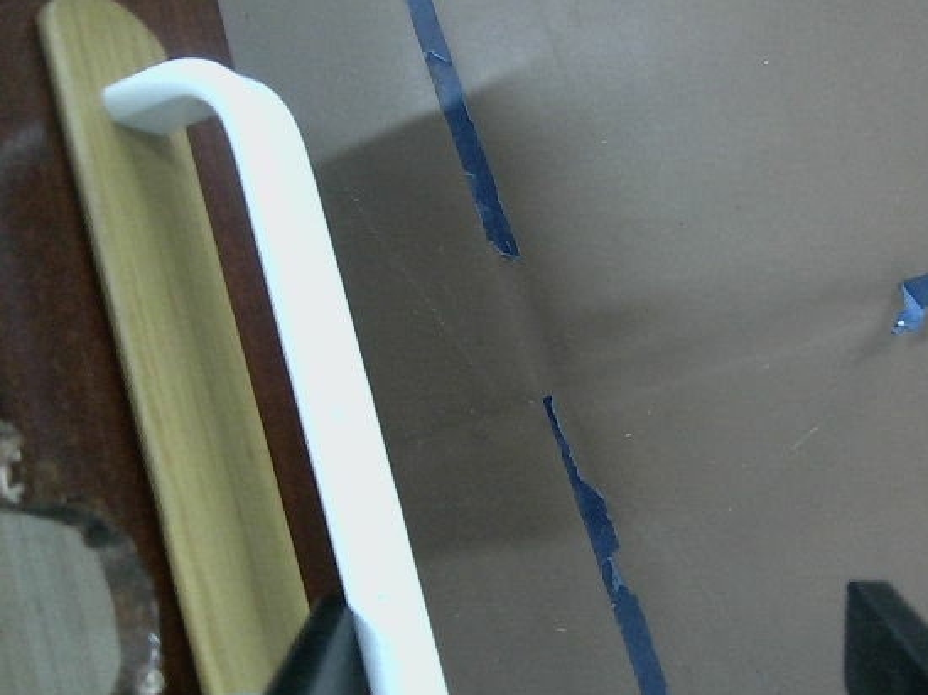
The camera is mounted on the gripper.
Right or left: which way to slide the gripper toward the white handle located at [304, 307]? Left
